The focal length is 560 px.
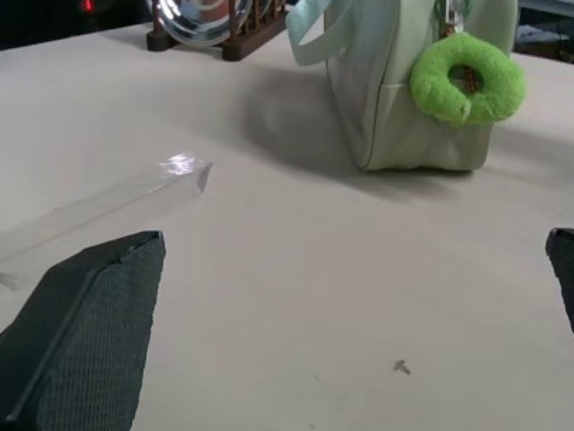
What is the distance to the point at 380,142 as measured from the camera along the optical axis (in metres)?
0.38

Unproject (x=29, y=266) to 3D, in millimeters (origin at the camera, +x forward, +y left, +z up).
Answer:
(298, 136, -27)

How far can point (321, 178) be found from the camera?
15.53 inches

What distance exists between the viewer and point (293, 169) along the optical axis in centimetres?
40.4

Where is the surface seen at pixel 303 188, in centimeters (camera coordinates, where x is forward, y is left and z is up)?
(38.1, -1.1, 1.9)

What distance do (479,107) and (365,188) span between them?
0.09 metres

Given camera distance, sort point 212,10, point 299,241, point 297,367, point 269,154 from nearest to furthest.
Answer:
point 297,367, point 299,241, point 269,154, point 212,10

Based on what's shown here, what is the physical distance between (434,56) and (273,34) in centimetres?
45.5

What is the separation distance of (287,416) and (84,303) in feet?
0.54

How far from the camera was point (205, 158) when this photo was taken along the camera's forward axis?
0.41m

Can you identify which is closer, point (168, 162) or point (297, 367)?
point (297, 367)

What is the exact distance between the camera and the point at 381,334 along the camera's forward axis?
10.22 inches

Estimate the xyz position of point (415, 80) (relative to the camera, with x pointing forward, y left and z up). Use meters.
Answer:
(0.347, -0.081, 0.085)

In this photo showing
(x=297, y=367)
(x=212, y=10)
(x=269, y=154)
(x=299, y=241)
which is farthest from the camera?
(x=212, y=10)

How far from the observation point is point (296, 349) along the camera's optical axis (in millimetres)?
251

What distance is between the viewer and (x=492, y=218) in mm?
354

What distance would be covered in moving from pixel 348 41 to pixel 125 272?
1.121 ft

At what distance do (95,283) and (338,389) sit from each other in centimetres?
17.4

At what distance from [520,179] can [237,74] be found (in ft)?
1.08

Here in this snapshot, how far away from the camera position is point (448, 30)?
0.34 metres

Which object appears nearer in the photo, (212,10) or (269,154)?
(269,154)

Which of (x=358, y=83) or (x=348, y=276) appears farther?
(x=358, y=83)

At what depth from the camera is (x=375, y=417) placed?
0.22 metres
